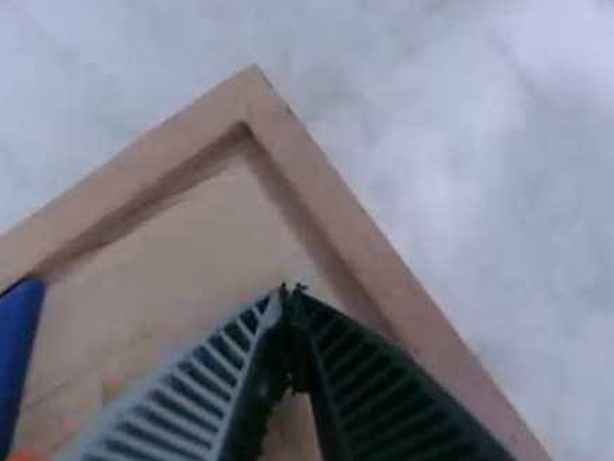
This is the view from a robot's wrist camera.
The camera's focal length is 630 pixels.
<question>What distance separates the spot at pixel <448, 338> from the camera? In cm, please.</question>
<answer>around 12.5 cm</answer>
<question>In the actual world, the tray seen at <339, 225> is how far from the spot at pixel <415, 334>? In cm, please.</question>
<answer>around 2.6 cm</answer>
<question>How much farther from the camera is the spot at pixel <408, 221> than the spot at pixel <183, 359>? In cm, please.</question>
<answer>around 3.2 cm</answer>
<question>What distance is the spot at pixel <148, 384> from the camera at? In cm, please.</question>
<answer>around 9.9 cm</answer>
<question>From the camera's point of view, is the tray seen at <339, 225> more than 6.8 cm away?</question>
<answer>yes</answer>
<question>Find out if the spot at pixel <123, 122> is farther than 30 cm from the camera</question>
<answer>no</answer>
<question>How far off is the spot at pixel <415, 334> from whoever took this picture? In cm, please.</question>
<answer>around 12.5 cm</answer>
